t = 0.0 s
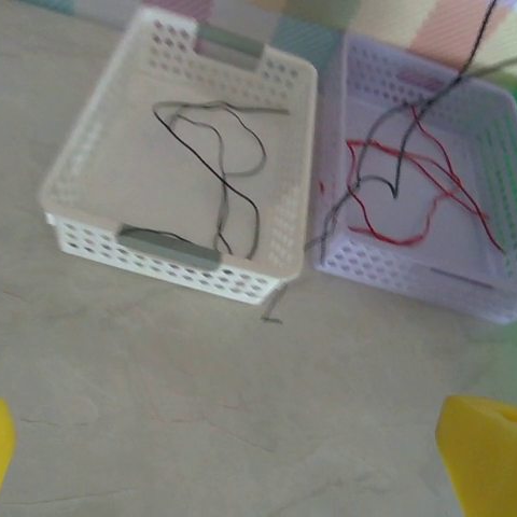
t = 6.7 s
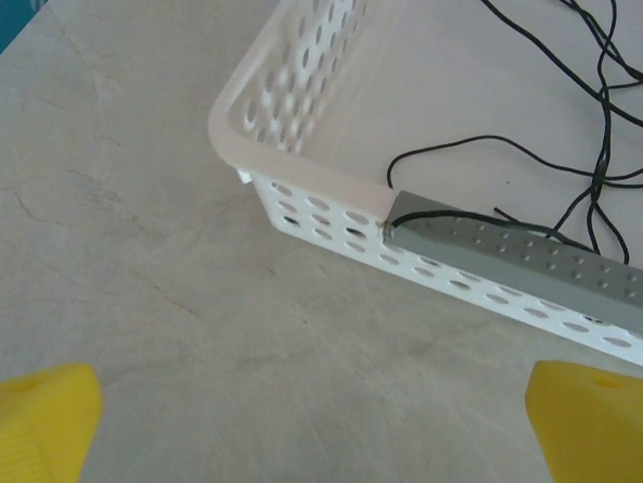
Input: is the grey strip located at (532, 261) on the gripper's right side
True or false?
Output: true
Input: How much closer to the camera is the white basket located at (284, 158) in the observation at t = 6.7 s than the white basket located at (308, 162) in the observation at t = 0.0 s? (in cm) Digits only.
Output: 27.3
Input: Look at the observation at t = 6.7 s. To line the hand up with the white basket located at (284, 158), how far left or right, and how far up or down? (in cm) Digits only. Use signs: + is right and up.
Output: [-0.8, 3.4]
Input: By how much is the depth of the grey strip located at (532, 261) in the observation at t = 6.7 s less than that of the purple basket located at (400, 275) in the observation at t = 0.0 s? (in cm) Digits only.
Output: 30.5
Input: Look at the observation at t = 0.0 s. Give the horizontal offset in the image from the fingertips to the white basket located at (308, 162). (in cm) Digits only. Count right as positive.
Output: 8.3
